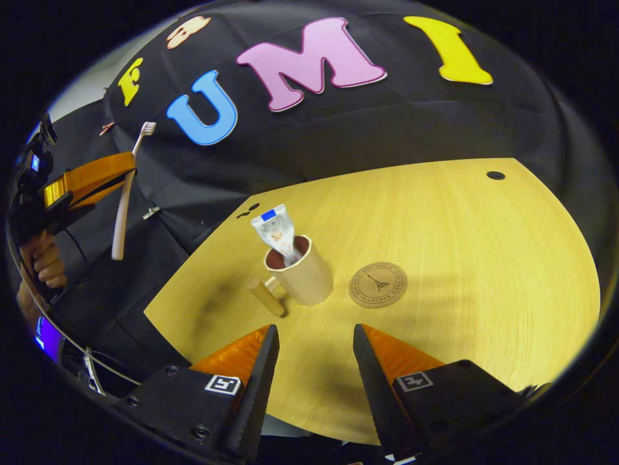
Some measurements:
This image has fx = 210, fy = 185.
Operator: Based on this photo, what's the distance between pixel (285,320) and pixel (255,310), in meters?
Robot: 0.072 m.
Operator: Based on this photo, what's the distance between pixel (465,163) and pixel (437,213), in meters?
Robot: 0.298 m.
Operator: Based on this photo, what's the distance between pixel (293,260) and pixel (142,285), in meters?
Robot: 1.098 m.
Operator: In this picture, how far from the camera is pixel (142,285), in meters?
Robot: 0.834 m.
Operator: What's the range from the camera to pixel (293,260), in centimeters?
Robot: 27.9 cm.
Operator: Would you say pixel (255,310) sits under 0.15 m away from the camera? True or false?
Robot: False.
